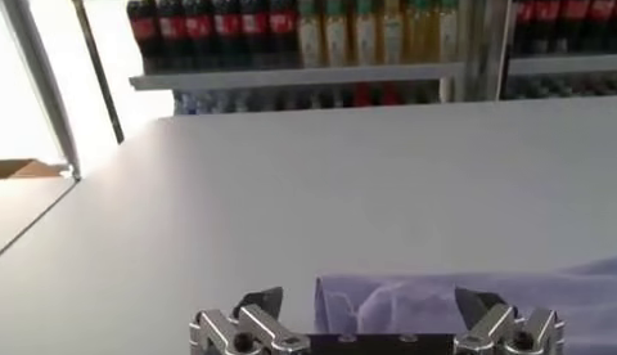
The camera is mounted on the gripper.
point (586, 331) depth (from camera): 0.26 meters
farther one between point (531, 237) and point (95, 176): point (95, 176)
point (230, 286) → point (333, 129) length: 0.31 meters
